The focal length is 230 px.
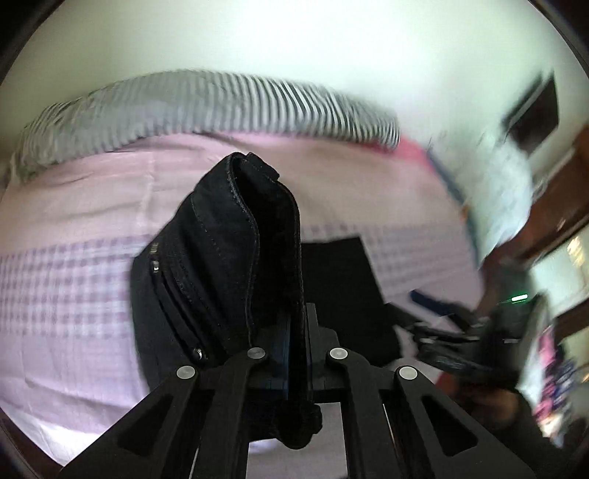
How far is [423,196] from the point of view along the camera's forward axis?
1.728ft

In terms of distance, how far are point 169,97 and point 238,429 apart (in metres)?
0.442

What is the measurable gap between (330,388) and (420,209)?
544mm

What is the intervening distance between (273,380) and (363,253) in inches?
12.19

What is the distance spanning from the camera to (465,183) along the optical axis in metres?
0.734

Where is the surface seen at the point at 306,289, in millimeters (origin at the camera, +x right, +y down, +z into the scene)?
(14, 53, 296)

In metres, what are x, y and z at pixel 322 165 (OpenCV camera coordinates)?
(0.054, -0.170, 0.437)

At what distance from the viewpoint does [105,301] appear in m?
0.205

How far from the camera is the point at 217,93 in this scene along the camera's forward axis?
0.330 metres

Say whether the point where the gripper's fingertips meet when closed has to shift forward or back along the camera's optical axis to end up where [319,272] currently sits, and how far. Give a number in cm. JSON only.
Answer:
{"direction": "forward", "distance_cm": 18.4}

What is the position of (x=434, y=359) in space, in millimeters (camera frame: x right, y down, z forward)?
(118, 94, 149)

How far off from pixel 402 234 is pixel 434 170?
53.3 cm

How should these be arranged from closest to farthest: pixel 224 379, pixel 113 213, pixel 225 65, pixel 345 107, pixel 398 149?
pixel 224 379 < pixel 113 213 < pixel 225 65 < pixel 345 107 < pixel 398 149

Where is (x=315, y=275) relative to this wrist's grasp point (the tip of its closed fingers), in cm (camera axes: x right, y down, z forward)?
(2.8, 0.2, 18.0)

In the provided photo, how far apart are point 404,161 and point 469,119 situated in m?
0.698

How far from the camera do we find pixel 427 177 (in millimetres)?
601

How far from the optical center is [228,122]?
1.166 feet

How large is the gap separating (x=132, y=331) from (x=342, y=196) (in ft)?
1.317

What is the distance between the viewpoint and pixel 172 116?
0.299m

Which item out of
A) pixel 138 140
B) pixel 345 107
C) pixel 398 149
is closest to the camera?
pixel 138 140

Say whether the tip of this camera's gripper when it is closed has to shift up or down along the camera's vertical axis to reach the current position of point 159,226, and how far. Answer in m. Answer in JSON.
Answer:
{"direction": "up", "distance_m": 0.067}

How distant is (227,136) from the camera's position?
1.266 ft

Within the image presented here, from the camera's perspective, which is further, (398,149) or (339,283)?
(398,149)

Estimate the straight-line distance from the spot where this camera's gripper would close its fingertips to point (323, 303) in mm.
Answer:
174

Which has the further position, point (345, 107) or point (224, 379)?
point (345, 107)

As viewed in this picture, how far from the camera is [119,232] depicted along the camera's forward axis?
249 millimetres
